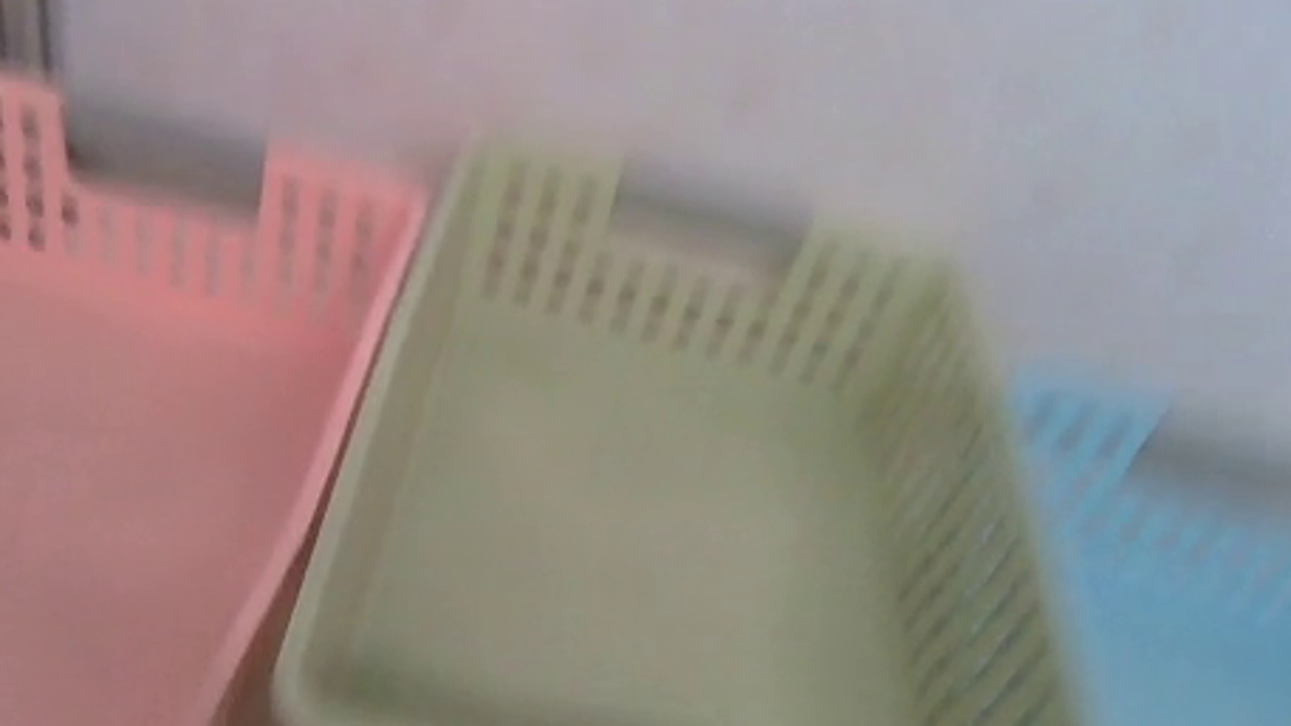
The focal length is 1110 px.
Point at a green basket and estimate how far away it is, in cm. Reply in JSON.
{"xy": [670, 645], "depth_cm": 38.6}
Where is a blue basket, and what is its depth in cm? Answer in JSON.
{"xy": [1227, 569], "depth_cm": 44.3}
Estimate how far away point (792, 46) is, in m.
0.419
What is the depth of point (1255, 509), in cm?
44.8
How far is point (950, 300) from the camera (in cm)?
45.8
